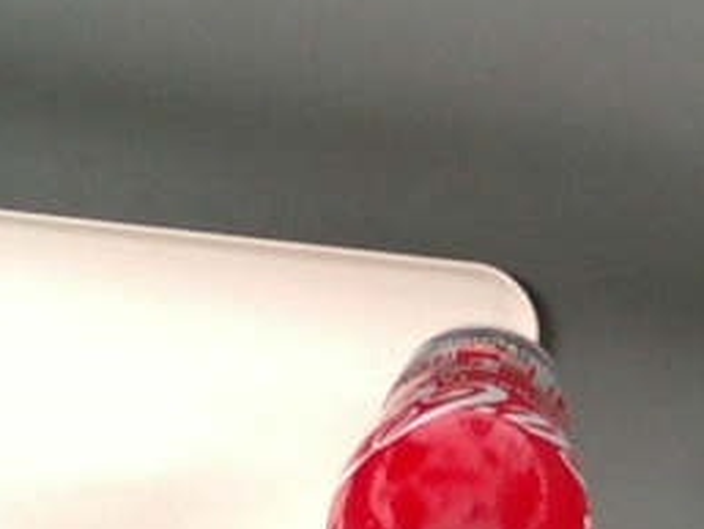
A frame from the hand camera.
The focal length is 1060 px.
**Question:** Where in the image can you see the bottle?
**Answer:** <453, 489>

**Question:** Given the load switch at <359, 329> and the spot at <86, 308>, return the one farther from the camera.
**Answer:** I can't see the load switch here.

**Question:** Work out how far the spot at <551, 113> is from the camera's viewpoint.
**Answer:** 20.6 inches.

**Question:** Give a pixel on the tray, and its distance along the optical axis in inches.
**Answer:** <94, 450>, 22.1 inches

